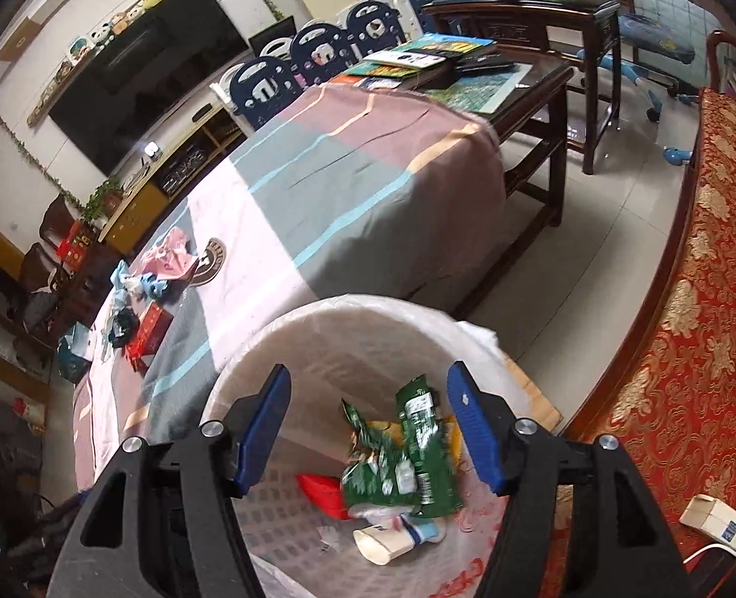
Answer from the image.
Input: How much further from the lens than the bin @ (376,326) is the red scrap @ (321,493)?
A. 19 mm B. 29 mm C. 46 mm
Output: C.
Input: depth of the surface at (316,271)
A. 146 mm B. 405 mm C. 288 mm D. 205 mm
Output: C.
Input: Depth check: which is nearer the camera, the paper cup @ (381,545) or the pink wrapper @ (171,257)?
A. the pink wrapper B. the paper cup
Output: B.
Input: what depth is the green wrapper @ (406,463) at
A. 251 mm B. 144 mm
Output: A.
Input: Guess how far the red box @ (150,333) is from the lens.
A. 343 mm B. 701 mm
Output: A.
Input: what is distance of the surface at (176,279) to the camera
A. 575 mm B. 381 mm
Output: B.
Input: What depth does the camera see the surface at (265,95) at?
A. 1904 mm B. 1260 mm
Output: B.
